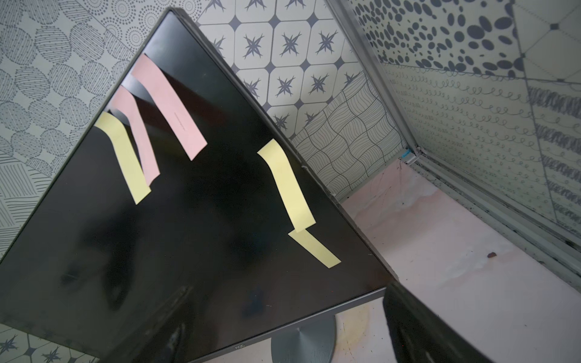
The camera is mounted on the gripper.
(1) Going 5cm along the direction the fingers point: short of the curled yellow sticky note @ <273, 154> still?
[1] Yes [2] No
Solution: [1] Yes
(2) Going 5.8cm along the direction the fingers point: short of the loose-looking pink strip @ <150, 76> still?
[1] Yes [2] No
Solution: [1] Yes
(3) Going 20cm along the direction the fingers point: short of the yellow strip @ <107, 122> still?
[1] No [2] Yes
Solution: [1] No
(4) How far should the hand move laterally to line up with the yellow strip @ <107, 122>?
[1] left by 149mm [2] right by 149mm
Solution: [1] left by 149mm
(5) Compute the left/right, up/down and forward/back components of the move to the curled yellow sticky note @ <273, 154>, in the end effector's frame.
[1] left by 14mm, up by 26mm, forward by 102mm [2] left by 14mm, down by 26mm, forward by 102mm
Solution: [1] left by 14mm, up by 26mm, forward by 102mm
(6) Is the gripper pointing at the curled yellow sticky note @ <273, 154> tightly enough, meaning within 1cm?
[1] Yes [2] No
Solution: [2] No
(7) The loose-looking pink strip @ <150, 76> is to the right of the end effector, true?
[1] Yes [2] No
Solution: [2] No
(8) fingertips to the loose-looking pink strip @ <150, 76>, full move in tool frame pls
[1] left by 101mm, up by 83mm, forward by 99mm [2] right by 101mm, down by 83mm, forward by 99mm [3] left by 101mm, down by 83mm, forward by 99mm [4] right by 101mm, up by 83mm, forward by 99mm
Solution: [1] left by 101mm, up by 83mm, forward by 99mm
